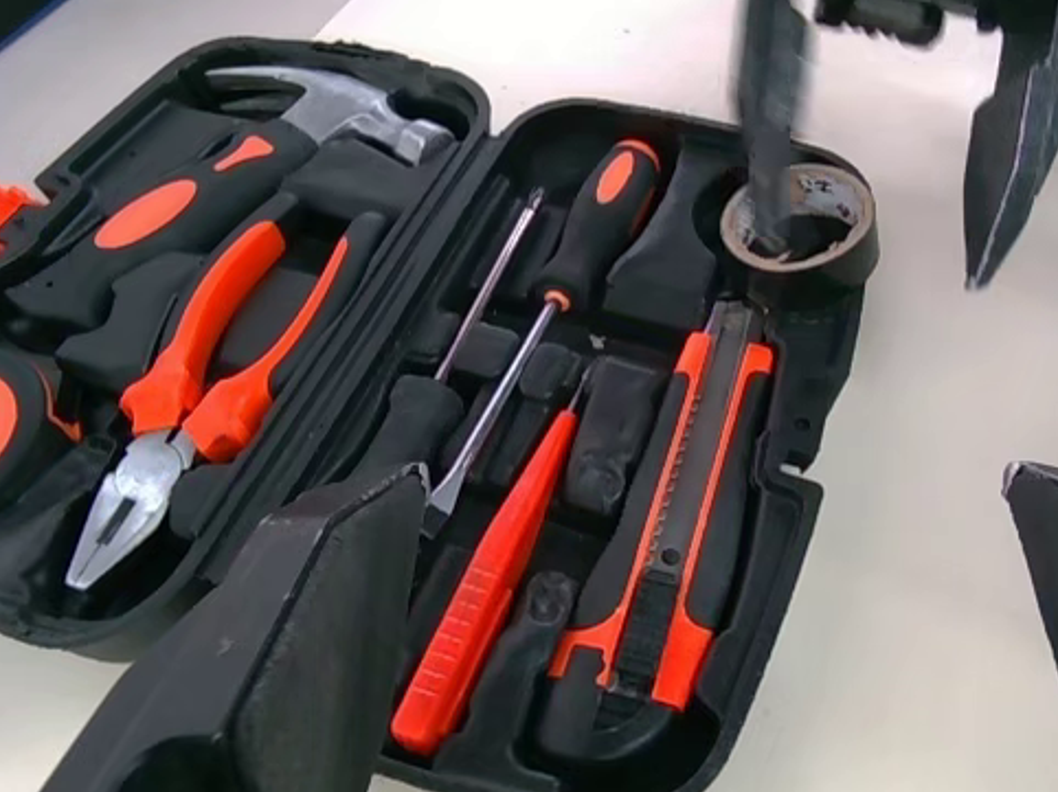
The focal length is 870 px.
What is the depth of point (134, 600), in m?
0.235
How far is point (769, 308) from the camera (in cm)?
28.3
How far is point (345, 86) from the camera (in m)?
0.339
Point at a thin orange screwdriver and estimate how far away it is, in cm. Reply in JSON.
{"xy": [490, 573], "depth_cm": 22.5}
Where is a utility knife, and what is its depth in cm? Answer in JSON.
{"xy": [683, 496], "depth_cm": 24.2}
